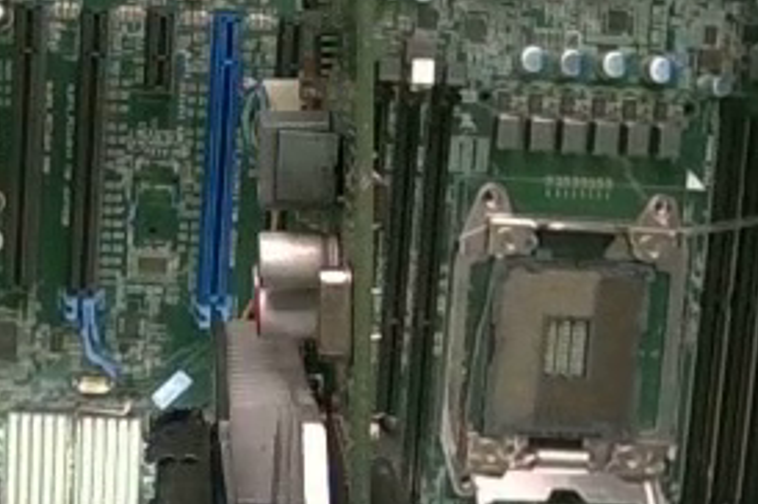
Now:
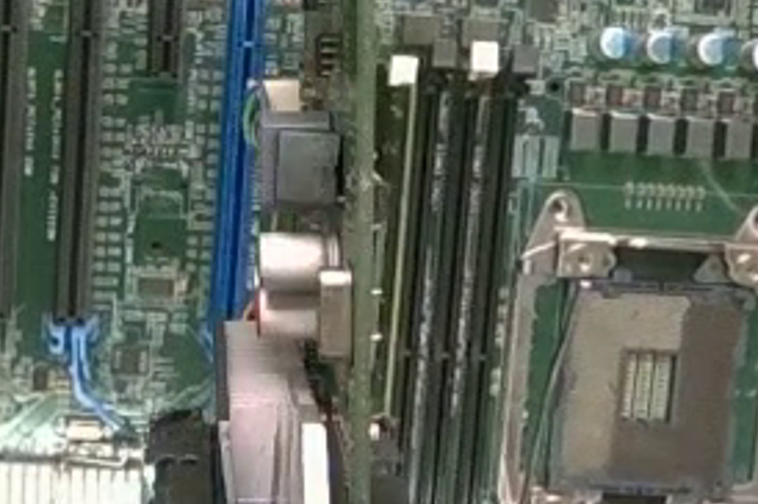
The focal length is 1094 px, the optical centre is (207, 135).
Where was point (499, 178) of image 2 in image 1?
[438, 172]
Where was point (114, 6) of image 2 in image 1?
[118, 31]
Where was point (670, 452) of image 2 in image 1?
[586, 403]
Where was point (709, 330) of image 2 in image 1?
[617, 300]
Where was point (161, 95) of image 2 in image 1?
[156, 104]
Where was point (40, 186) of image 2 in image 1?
[55, 181]
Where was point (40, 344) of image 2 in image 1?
[56, 313]
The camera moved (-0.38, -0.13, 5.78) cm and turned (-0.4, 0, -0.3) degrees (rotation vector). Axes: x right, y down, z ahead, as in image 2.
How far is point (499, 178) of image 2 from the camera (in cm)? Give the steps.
Same point in image 1: (438, 172)
Lens distortion: small
Without the rotation = (438, 172) rotated by (0.4, 0, 0.3) degrees = (438, 166)
Disparity in x = 438 - 499 = -61 px
Pixels from centre = 438 - 207 = 231 px
Depth = (focal length · move right - pixels from centre · move ahead) / disparity = (1094 · (-0.38) - 231 · 5.78) / (-61) = (-415.72 - 1335.18) / (-61) = -1750.9 / (-61) = 28.7 cm
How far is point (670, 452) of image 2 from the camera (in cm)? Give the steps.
Same point in image 1: (586, 403)
Lens distortion: small
Without the rotation = (586, 403) rotated by (0.4, 0, 0.3) degrees = (584, 397)
Disparity in x = 584 - 670 = -86 px
Pixels from centre = 584 - 207 = 377 px
Depth = (focal length · move right - pixels from centre · move ahead) / disparity = (1094 · (-0.38) - 377 · 5.78) / (-86) = (-415.72 - 2179.06) / (-86) = -2594.78 / (-86) = 30.2 cm
